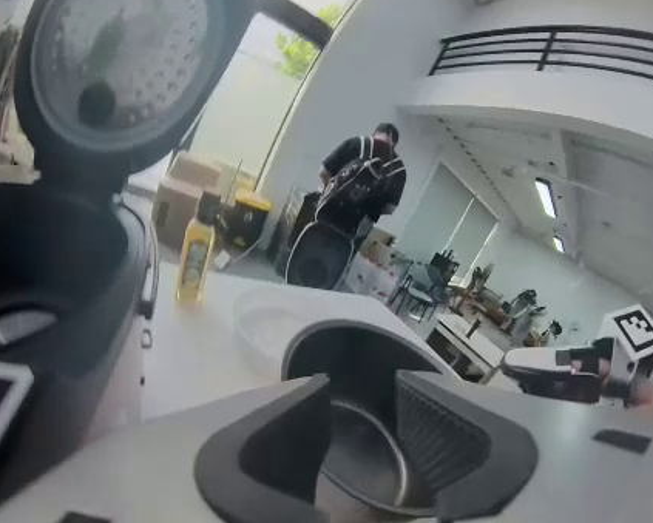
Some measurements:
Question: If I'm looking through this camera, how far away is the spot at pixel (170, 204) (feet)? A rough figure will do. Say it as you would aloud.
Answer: Six feet.

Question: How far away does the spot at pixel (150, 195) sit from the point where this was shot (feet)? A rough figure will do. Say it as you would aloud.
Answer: Eight feet.

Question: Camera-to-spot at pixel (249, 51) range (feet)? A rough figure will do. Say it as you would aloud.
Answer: Seven feet.

